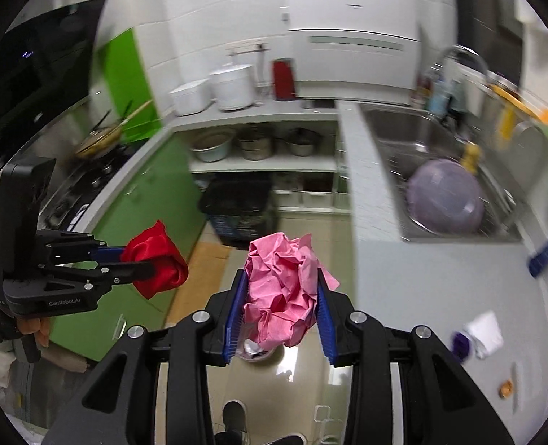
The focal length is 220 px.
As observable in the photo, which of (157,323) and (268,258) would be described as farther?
(157,323)

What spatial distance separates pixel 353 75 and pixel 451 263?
2.730ft

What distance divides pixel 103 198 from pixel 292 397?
1.218 meters

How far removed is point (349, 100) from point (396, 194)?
66.7 centimetres

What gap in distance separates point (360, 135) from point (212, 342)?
28.40 inches

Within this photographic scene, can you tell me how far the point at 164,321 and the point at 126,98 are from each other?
1353mm

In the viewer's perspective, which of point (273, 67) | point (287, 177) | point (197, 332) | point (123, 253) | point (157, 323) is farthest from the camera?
point (287, 177)

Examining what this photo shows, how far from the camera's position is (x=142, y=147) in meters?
0.978

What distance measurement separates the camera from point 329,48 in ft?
2.199

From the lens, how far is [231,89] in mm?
974

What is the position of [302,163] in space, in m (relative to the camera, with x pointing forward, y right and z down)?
(1.276, 0.170, -0.349)

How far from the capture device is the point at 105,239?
0.715 metres

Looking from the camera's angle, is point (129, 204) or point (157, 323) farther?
point (157, 323)

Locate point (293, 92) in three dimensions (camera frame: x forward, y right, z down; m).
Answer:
(1.041, 0.104, -0.699)

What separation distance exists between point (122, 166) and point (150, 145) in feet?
0.617

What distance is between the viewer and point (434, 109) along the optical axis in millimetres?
732

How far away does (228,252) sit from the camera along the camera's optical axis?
4.725ft

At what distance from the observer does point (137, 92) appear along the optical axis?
3.036ft

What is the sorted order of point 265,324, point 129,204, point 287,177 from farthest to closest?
1. point 287,177
2. point 129,204
3. point 265,324

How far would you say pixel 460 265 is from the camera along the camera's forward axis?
302 mm

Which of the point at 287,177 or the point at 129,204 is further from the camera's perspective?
the point at 287,177

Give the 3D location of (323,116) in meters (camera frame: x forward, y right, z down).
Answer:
(0.937, 0.231, -0.495)

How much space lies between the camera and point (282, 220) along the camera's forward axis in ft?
5.138
